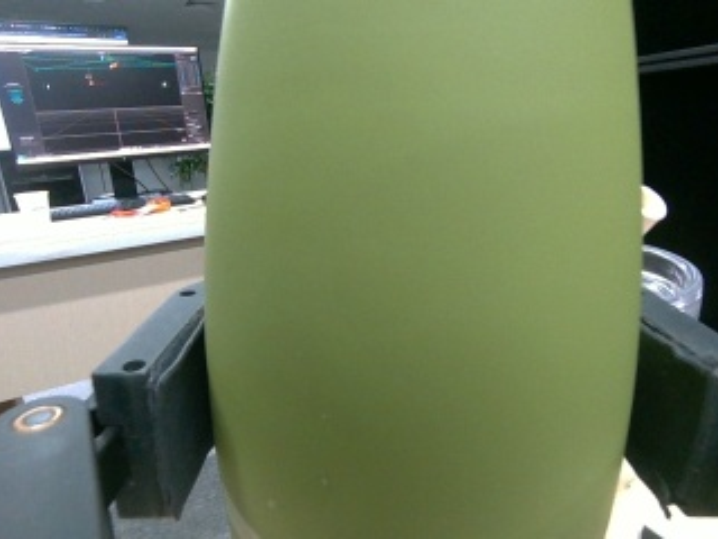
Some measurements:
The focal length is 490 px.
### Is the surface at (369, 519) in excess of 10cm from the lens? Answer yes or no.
no

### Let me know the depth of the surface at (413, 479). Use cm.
6.1cm

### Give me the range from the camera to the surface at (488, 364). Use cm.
5.7cm

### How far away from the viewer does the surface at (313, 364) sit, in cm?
6.0cm

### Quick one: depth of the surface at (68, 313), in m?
1.282m

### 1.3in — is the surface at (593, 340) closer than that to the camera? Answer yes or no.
no

